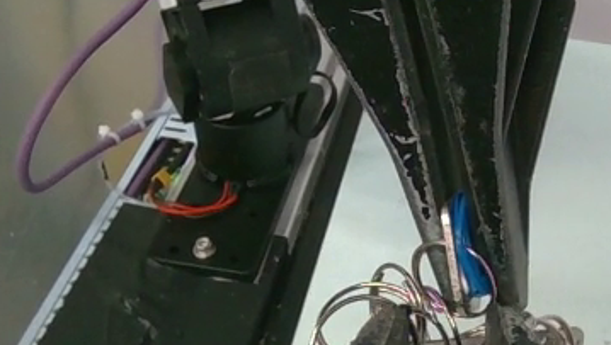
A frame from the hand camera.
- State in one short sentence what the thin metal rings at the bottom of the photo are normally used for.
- They are normally used for holding keys or other small items together.
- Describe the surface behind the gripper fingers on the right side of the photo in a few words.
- A plain, pale whitish surface
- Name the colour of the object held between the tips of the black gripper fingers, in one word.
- Blue
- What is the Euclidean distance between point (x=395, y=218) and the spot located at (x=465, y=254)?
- 15 inches
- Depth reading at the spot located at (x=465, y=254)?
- 5 inches
